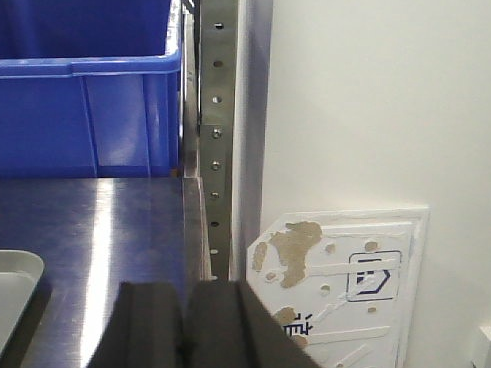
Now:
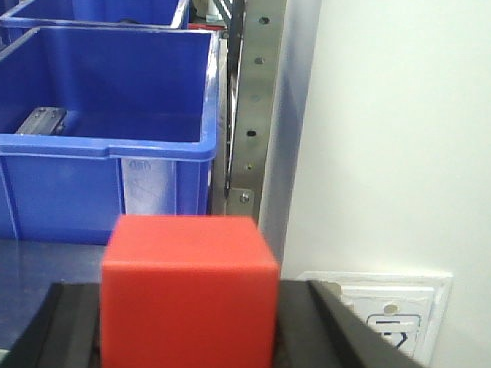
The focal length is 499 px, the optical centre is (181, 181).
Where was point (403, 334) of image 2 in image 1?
[386, 271]
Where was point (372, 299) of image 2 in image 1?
[352, 237]
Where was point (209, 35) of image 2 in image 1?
out of view
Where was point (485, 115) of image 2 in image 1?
[446, 37]
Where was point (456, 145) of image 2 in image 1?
[421, 70]
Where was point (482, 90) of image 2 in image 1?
[441, 11]
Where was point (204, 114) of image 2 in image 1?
[169, 38]
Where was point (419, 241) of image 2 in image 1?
[393, 173]
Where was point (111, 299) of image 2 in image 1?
moved
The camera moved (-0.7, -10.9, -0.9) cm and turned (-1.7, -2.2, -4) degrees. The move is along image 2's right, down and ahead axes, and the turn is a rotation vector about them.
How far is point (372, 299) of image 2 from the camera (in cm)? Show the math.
Same point in image 1: (352, 237)
Lens distortion: small
Corrected for the turn = (352, 237) rotated by (1.7, 2.2, 4) degrees = (369, 235)
Parallax in y = 235 - 299 = -64 px
Pixels from centre = 235 - 181 = 54 px
Depth = (focal length × move down - pixels from centre × move ahead) / parallax = (499 × (-10.9) - 54 × (-0.9)) / (-64) = (-5439.1 - (-48.6)) / (-64) = -5390.5 / (-64) = 84.2 cm
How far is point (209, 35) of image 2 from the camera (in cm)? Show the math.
Same point in image 1: out of view, so can't triangulate
Depth ≈ 92.9 cm
